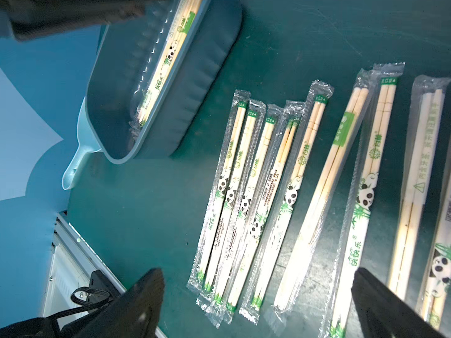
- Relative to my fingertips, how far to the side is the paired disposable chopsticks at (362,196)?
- 0.088m right.
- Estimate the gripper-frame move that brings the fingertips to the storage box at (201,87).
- 0.064m left / 0.058m up / 0.202m forward.
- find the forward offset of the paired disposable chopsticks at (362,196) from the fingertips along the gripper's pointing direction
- 0.080m.
